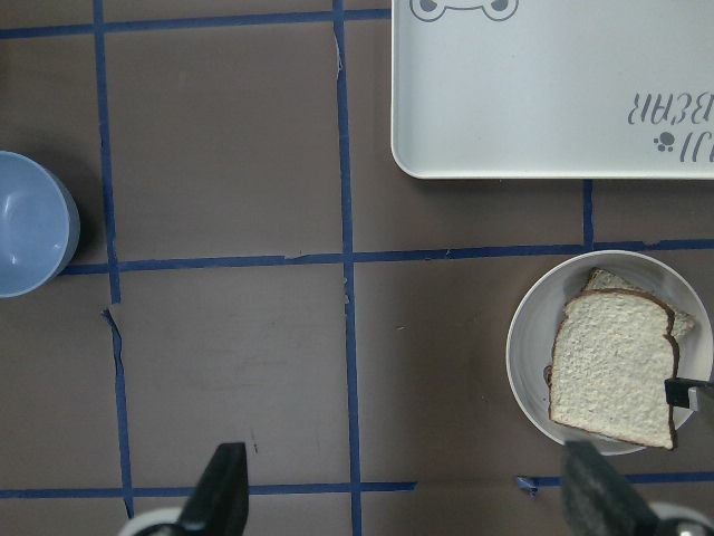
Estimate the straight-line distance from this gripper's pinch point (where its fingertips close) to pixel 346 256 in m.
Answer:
0.370

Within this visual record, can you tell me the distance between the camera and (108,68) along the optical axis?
51.7cm

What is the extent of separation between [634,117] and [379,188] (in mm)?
257

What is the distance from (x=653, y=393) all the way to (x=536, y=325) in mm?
117

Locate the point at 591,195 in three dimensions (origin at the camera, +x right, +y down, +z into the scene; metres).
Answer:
(0.230, -0.073, 0.513)

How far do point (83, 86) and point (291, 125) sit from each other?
21.4cm

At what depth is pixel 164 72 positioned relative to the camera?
1.692 feet

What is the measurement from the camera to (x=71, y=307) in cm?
53.3

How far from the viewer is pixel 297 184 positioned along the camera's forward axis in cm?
51.9

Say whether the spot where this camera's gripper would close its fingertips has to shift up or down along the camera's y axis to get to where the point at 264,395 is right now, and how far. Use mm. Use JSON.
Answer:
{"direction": "down", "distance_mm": 72}

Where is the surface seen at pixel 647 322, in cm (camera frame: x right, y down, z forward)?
(26.7, 4.8, 47.9)

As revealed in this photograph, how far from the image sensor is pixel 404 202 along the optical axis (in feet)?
1.698

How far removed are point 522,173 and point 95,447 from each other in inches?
20.45

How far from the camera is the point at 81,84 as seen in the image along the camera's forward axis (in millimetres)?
518

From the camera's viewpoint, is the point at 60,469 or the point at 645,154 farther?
the point at 60,469

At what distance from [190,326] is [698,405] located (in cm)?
45.6

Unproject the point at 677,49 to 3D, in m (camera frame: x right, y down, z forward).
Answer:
(0.308, -0.214, 0.500)

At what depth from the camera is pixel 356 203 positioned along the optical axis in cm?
51.9

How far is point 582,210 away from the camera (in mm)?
513

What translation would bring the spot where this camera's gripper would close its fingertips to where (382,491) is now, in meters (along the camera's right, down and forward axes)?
(0.010, 0.172, 0.376)

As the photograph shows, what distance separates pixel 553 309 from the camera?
0.516 metres

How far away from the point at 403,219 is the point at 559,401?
227mm

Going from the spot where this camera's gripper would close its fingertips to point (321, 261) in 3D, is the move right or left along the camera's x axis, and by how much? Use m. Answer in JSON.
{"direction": "left", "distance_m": 0.051}
